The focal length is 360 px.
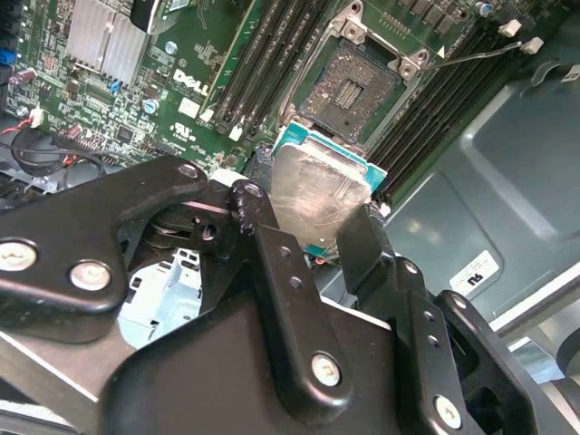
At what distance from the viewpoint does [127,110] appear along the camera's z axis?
0.874 ft

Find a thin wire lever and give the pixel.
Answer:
[480,54]

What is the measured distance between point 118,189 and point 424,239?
228mm

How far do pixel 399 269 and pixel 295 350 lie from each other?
0.064 meters

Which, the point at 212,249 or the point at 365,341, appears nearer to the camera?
the point at 365,341

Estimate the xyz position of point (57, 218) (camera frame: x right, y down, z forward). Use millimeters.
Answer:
(-43, 1, 67)

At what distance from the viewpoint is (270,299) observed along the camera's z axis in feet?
0.238

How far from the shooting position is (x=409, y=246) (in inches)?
10.82

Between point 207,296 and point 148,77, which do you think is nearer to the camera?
point 207,296

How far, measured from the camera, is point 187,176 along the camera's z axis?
0.102 metres

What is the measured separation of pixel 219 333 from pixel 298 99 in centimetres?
22.0

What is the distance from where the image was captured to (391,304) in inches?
4.03

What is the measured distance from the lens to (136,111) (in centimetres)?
26.7

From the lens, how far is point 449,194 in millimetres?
258

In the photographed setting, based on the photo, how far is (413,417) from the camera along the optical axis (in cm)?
6.5

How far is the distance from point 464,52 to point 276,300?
0.794 ft

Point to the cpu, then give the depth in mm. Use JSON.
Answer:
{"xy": [317, 186], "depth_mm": 144}

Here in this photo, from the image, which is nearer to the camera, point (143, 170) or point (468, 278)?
point (143, 170)

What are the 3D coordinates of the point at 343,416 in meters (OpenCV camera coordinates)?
(0.010, 0.035, 0.063)
